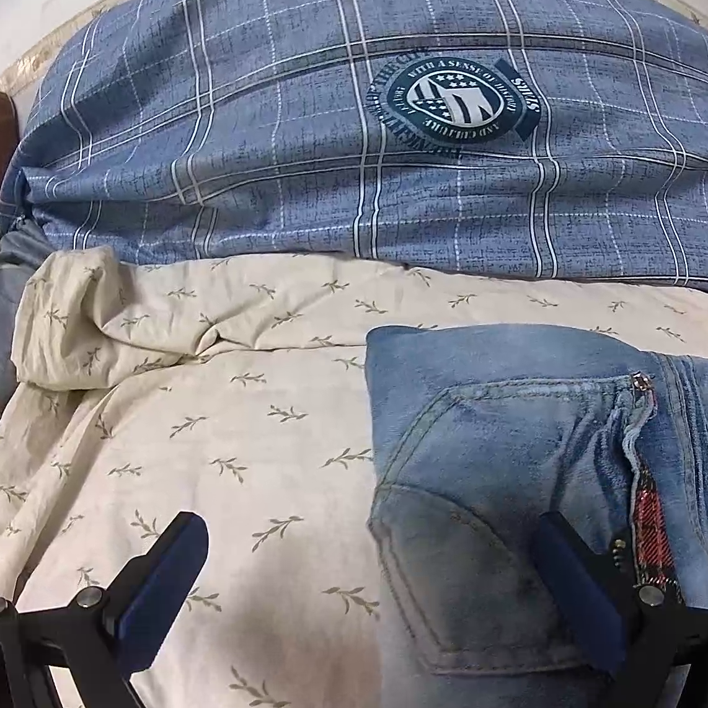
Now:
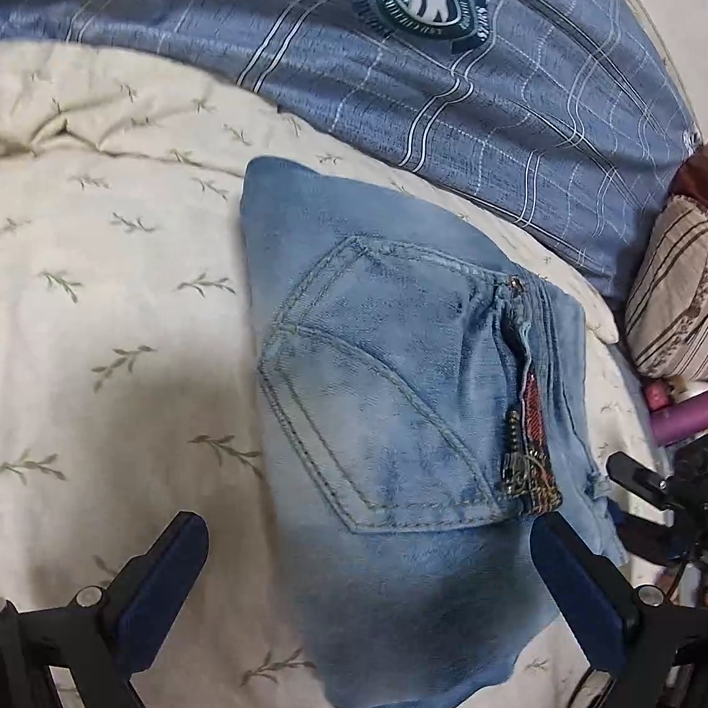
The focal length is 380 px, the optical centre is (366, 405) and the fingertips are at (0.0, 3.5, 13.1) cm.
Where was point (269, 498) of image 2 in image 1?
[380, 643]
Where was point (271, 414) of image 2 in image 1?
[378, 566]
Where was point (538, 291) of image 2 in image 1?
[678, 378]
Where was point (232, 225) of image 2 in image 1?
[370, 396]
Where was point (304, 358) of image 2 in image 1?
[396, 513]
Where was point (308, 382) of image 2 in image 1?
[399, 535]
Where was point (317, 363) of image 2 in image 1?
[404, 517]
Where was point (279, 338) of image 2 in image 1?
[380, 497]
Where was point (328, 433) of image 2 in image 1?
[412, 581]
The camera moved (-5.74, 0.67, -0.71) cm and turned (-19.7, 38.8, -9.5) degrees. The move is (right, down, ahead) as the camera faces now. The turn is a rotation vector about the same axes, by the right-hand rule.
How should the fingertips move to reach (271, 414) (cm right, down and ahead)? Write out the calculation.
In image 1: (378, 566)
Lens distortion: small
Corrected for the turn = (378, 566) rotated by (19.7, -38.8, 9.5) degrees = (68, 419)
Disparity in x = 68 − 271 = -203 px
Pixels from centre = 68 − 366 = -298 px
Depth = (focal length × move right − pixels from centre × move ahead) / disparity = (380 × (-5.74) − (-298) × (-0.71)) / (-203) = (-2181.2 − 211.58) / (-203) = -2392.78 / (-203) = 11.8 cm
Right of the camera = (x − centre x) × depth / focal length = (271 − 366) × 11.8 / 380 = -3.0 cm
Down from the camera = (y − centre y) × depth / focal length = (414 − 405) × 11.8 / 380 = 0.3 cm
Offset = (right, down, depth) − fingertips = (-3.0, 0.3, 11.8) − (0.0, 3.5, 13.1) = (-3.0, -3.2, -1.3) cm
Between the fingers? no
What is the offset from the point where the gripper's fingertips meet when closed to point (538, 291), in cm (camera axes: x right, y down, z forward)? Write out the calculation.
In image 1: (678, 378)
Lens distortion: too large to triangulate
Depth by eye ≈ 17.4 cm
Right of the camera ≈ 8.8 cm
Down from the camera ≈ -5.9 cm
Offset = (right, down, depth) − fingertips = (8.8, -5.9, 17.4) − (0.0, 3.5, 13.1) = (8.8, -9.4, 4.3) cm
Between the fingers? no
